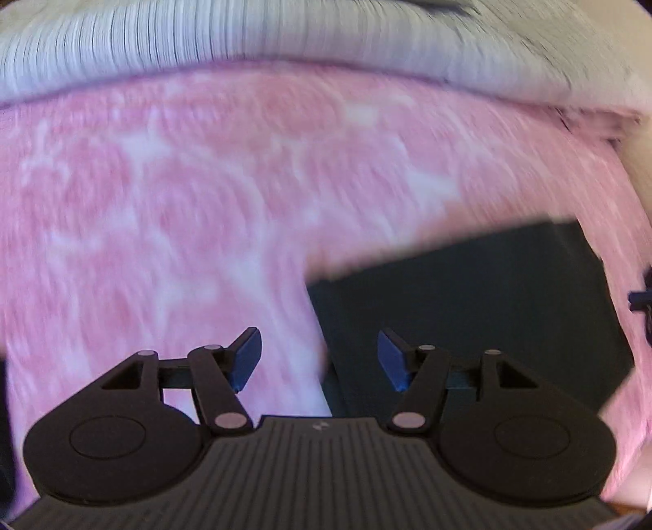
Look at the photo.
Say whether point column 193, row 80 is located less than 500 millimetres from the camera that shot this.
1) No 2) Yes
2) Yes
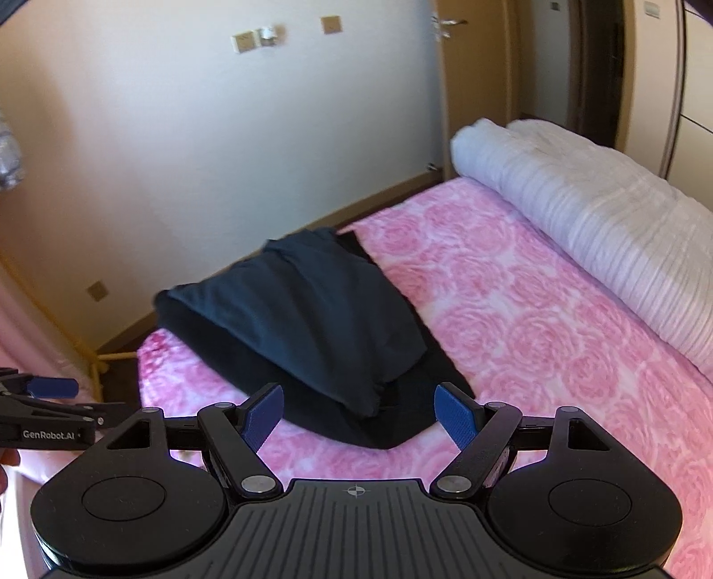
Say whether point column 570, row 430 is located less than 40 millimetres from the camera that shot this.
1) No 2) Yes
1) No
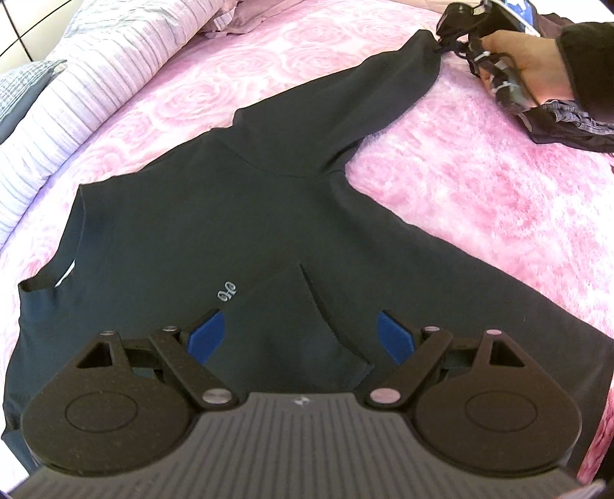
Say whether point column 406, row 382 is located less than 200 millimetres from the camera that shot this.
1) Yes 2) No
1) Yes
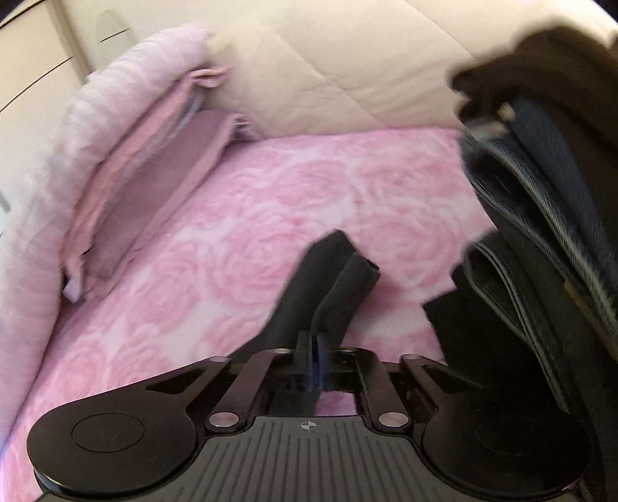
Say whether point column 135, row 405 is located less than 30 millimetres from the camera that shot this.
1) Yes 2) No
2) No
